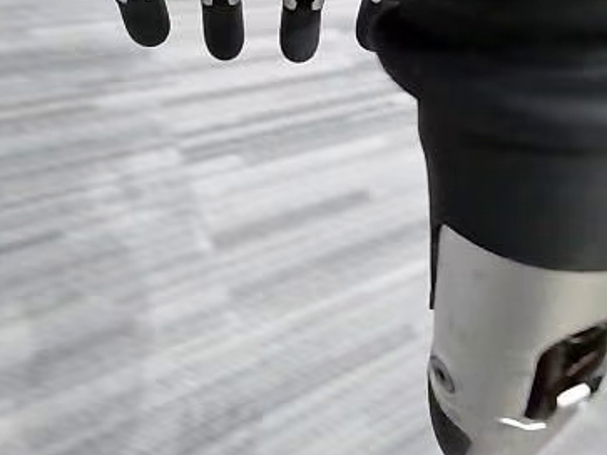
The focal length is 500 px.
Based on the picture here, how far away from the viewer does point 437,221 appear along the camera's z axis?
0.069 metres

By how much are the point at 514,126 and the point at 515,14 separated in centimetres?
1.1

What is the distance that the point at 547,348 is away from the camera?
2.81 inches

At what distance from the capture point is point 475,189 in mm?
62

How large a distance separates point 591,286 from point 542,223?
1.1 cm

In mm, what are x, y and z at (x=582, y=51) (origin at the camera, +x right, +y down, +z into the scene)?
(27, -17, 48)

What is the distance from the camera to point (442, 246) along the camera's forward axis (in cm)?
7.1

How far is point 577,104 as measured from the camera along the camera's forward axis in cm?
5.0

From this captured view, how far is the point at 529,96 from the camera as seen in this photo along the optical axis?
0.165 feet

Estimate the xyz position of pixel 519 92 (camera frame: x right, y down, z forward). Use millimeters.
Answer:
(22, -14, 52)

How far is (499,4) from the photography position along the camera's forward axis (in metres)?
0.048

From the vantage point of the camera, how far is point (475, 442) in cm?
9.3

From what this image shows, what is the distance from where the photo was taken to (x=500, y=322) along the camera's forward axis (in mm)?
70

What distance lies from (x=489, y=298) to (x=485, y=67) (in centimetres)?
3.1

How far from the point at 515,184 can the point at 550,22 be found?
18mm

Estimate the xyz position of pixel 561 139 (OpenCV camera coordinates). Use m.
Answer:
(0.026, -0.009, 0.052)
